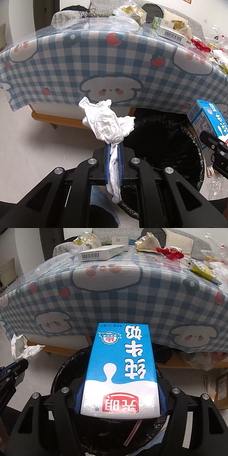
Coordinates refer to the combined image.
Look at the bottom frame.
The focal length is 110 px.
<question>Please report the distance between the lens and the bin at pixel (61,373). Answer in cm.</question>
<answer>Approximately 25.2 centimetres.</answer>
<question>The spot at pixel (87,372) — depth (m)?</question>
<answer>Estimated at 0.092 metres.</answer>
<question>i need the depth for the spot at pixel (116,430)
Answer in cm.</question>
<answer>Depth: 22.6 centimetres.</answer>
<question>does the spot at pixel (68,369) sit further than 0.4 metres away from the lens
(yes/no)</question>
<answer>no</answer>
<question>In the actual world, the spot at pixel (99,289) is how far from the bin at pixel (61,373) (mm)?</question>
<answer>Roughly 224 millimetres in a straight line.</answer>
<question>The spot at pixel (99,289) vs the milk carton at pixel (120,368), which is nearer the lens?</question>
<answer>That would be the milk carton at pixel (120,368).</answer>
